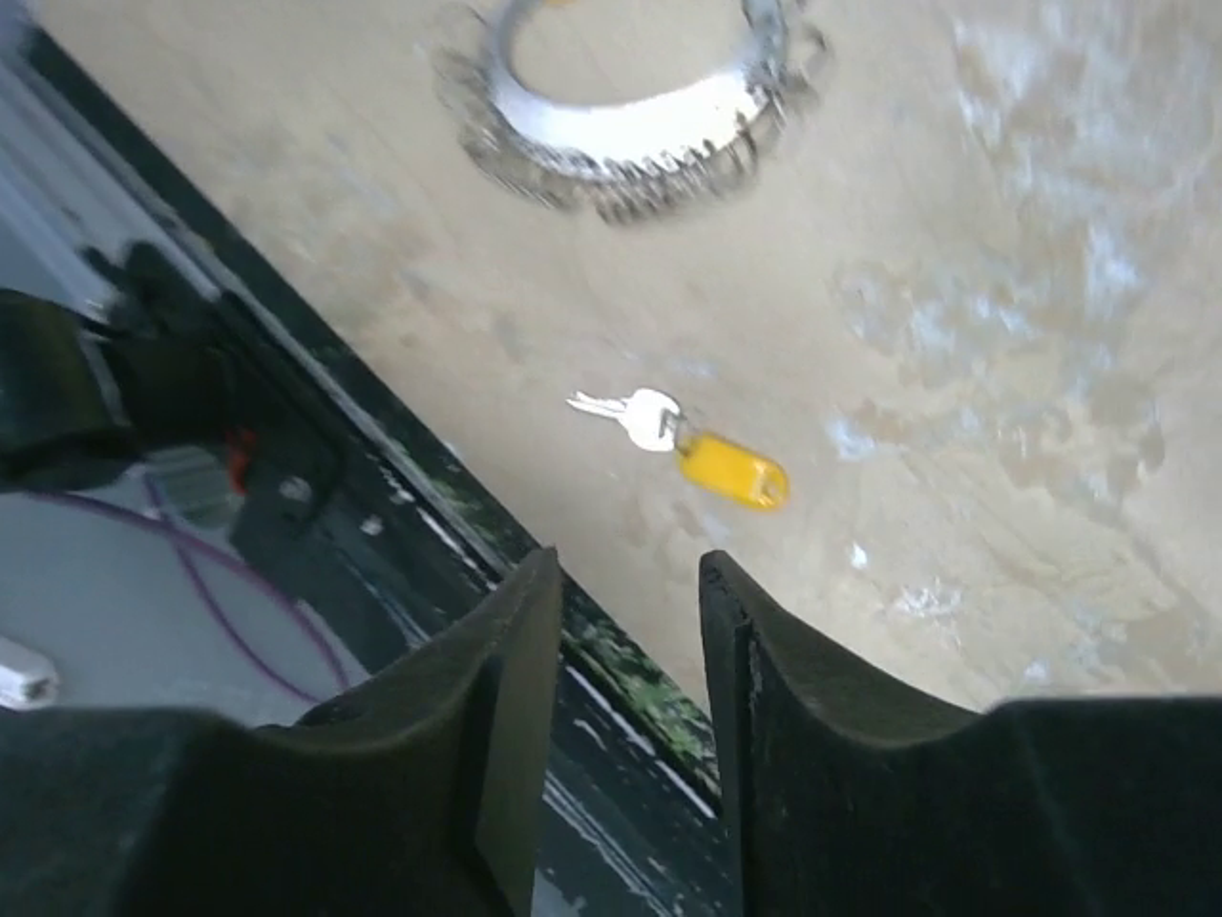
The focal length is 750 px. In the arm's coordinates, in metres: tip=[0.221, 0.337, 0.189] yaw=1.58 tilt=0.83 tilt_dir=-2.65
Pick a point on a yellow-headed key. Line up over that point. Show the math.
Yellow-headed key: pixel (715, 463)
Spot straight below the gripper: (815, 437)
Offset right in the image ≈ -0.042 m
Offset up in the image ≈ -0.014 m
Image right, in the arm's axes = (cos(yaw), sin(yaw)) = (cos(1.58), sin(1.58)) = (-0.009, 1.000)
Image up, in the arm's axes = (-sin(yaw), cos(yaw)) = (-1.000, -0.009)
Move = offset right * image right + offset up * image up = -0.042 * (-0.009, 1.000) + (-0.014) * (-1.000, -0.009) = (0.014, -0.042) m
New position = tip + move = (0.221, 0.337) + (0.014, -0.042) = (0.235, 0.295) m
Distance to move = sqrt(0.014^2 + (-0.042)^2) = 0.044 m
Lined up to begin with (within 0.02 m)? 0.044 >= 0.02, so no
